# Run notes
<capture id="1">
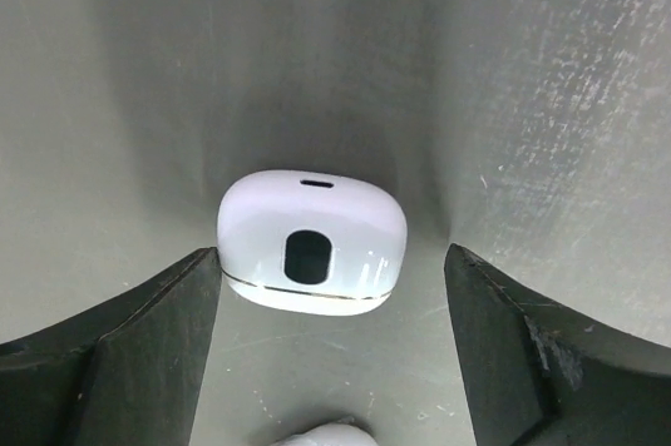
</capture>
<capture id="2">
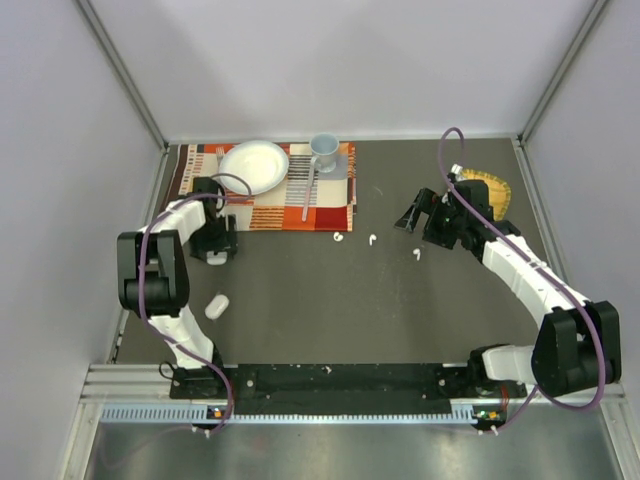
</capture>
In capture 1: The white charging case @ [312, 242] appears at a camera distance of 0.128 m.
